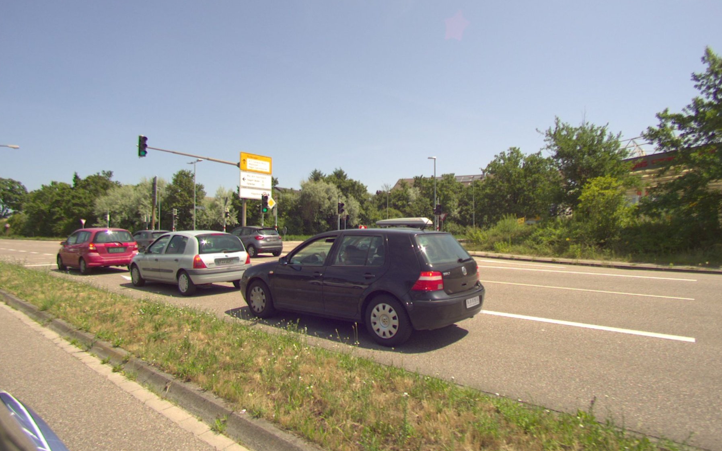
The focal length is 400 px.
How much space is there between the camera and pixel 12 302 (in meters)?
7.70

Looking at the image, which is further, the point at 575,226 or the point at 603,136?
the point at 603,136

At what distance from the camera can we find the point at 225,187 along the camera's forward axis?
59.3 m

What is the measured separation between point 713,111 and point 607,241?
738 centimetres

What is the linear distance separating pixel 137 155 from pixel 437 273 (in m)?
22.4

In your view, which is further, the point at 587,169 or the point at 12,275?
the point at 587,169

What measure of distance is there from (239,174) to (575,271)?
21020mm

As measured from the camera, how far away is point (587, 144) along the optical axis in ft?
76.1

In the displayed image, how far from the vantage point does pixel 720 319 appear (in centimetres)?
623

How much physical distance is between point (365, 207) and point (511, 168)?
30040mm

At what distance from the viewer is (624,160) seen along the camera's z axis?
2339cm

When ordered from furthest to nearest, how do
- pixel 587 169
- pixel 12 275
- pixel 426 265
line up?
pixel 587 169 → pixel 12 275 → pixel 426 265

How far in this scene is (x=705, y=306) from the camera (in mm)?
7287

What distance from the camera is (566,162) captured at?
80.2 feet

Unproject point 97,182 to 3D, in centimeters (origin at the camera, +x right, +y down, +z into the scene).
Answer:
(-4158, -663, 6231)

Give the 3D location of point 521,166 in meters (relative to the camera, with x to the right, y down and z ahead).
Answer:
(15.79, -5.63, 39.84)

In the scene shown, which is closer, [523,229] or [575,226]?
[575,226]

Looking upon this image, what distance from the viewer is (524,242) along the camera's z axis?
84.3 ft

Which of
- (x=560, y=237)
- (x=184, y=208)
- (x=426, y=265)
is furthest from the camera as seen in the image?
(x=184, y=208)

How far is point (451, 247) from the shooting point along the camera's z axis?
5.14 metres

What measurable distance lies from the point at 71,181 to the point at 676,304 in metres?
80.9

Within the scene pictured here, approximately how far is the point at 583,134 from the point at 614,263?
31.3ft

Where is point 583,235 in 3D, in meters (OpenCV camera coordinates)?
(11.18, 0.48, 20.53)
